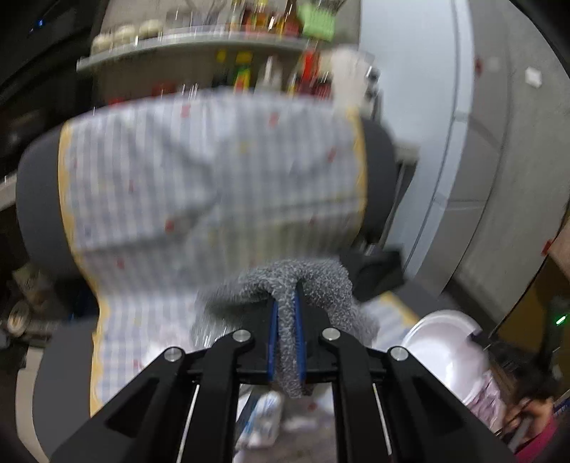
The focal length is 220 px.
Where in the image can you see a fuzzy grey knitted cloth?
[306, 281]

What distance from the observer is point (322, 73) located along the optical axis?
50.9 cm

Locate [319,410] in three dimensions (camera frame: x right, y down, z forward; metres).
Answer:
(0.044, 0.219, 0.218)

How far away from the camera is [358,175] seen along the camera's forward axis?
0.421 m

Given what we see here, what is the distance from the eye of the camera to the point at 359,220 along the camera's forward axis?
462 mm

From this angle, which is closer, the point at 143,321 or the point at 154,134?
the point at 154,134

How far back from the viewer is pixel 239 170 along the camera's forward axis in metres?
0.320

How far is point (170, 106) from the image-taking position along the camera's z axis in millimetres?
275

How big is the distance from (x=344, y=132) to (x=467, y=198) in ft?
1.825

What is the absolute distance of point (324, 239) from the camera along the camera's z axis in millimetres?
450

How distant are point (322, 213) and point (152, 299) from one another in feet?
1.223

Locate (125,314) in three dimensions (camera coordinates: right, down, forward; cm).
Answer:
(-30.6, 14.3, 32.5)

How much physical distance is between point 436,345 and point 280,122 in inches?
17.53

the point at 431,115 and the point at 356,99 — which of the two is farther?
the point at 356,99

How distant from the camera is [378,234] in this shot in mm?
531

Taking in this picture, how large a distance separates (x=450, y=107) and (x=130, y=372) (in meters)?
0.936

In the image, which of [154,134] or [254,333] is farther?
[154,134]

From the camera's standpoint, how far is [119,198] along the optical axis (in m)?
0.271
